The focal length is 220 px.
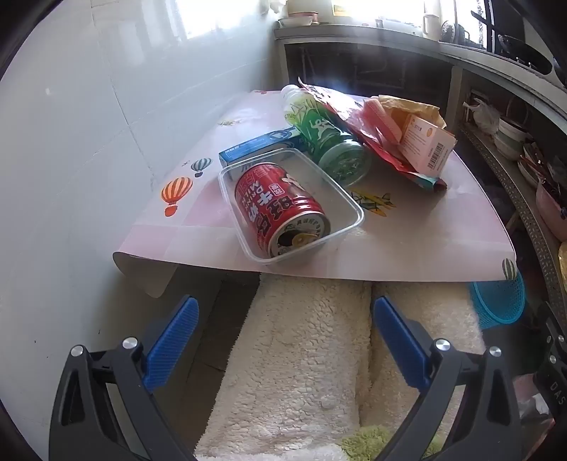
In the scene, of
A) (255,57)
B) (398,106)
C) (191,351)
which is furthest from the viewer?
(255,57)

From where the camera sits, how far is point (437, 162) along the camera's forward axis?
21.6 cm

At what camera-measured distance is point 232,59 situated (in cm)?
56.3

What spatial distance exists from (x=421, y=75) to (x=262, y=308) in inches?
67.39

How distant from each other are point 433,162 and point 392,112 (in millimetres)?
119

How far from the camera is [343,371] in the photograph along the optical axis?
0.558 feet

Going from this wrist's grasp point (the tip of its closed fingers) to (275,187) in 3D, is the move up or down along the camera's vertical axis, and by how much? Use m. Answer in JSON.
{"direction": "up", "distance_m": 0.079}

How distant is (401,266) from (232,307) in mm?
644

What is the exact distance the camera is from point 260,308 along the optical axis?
21.2cm

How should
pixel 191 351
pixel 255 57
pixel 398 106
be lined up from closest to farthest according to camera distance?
pixel 398 106 → pixel 191 351 → pixel 255 57

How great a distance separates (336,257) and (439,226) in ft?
0.46

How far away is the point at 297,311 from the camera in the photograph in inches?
7.90

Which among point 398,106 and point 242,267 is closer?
point 242,267

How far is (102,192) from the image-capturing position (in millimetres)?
276

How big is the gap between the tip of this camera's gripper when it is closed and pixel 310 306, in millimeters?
80

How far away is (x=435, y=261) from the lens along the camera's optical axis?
0.19m

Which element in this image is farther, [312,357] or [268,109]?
[268,109]

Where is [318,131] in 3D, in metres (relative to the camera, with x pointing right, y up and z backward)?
(0.043, 0.136, -0.248)

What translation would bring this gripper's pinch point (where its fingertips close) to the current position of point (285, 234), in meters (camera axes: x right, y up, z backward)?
(0.002, 0.039, -0.041)

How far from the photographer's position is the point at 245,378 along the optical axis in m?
0.17

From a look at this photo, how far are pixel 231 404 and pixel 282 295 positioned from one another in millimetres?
122

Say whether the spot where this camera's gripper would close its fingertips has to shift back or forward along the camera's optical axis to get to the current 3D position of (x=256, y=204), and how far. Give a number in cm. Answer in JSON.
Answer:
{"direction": "forward", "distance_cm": 5.4}

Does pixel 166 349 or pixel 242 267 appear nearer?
pixel 166 349

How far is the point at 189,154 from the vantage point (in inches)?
15.79

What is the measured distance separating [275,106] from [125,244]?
1.662 ft

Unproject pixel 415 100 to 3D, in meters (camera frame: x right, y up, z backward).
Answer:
(0.950, 0.996, -1.119)

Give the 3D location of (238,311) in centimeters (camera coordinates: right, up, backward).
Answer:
(-15.6, -24.7, -71.3)
